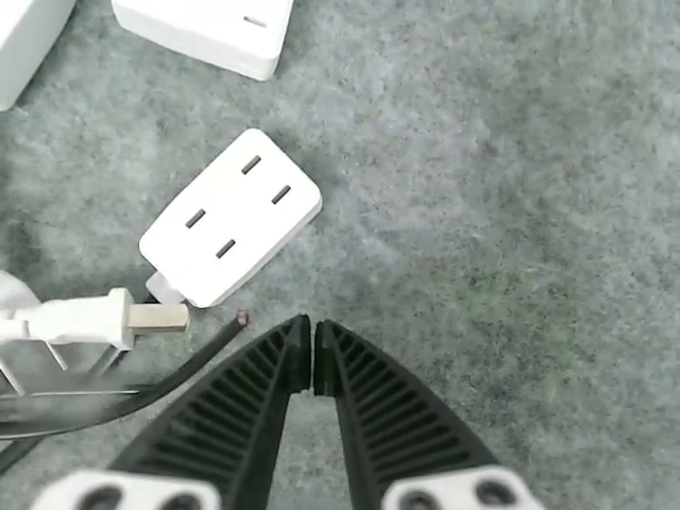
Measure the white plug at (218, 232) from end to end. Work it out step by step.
True size ≈ 5.8 cm
Edges: (153, 295), (292, 161)
Size in pixels = √((292 − 153)² + (295 − 161)²) = 193 px
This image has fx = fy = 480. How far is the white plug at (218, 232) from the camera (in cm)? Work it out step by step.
Distance from the camera = focal length × true size ÷ size in pixels = 480 × 5.8 ÷ 193 = 14.4 cm
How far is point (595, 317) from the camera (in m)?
0.163
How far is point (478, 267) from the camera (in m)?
0.162
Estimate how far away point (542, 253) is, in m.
0.164
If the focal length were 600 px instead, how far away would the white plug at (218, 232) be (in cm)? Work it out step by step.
Distance from the camera = focal length × true size ÷ size in pixels = 600 × 5.8 ÷ 193 = 18.0 cm
